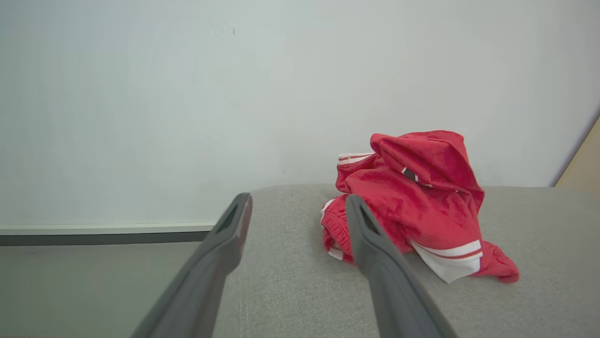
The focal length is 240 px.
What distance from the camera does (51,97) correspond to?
50.8cm

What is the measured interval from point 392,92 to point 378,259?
0.700m

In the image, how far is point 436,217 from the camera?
0.232 metres

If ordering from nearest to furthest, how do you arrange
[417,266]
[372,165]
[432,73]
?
[417,266] → [372,165] → [432,73]

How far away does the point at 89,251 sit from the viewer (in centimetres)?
65.0

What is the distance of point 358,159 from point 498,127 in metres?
0.783

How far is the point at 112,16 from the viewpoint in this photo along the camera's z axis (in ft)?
1.570

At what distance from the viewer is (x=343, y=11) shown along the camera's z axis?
57.0cm

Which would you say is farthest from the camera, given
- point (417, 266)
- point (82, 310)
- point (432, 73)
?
point (432, 73)

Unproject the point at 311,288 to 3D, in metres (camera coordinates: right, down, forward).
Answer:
(0.013, 0.131, 0.251)

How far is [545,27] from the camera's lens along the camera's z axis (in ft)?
2.260

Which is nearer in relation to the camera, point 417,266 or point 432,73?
point 417,266

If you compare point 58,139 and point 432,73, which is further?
point 432,73

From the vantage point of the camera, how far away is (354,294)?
0.794 feet

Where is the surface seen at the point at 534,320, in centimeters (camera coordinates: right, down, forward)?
(24.1, 15.5, 21.6)

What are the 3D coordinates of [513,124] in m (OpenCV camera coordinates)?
(0.772, -0.162, 0.835)

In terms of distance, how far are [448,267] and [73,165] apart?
810 mm

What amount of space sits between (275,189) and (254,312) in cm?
24.4

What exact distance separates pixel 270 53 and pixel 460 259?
0.552 meters

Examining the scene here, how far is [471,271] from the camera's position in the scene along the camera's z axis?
0.238m

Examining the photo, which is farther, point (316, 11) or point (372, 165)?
point (316, 11)

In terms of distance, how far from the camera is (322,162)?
2.407ft

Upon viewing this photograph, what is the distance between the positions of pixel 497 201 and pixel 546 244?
0.413 feet
